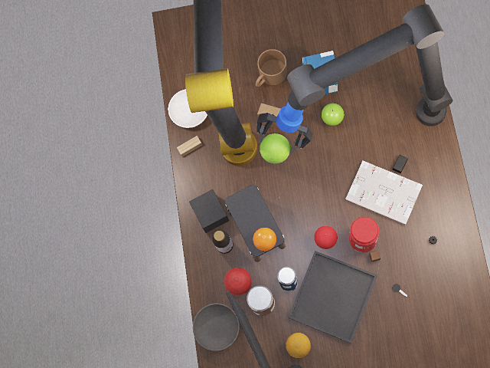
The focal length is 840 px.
i need the depth for the spot at [266, 151]
Give it in metres. Round it. Answer in JSON.

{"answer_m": 2.3}

How far into the scene is the box at [209, 211], counting from the camera in metres? Round it. Answer in JSON.

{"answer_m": 2.5}

Determine whether the spot at [429, 38] is positioned farther from the camera than the block at [400, 164]. Answer in JSON.

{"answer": false}

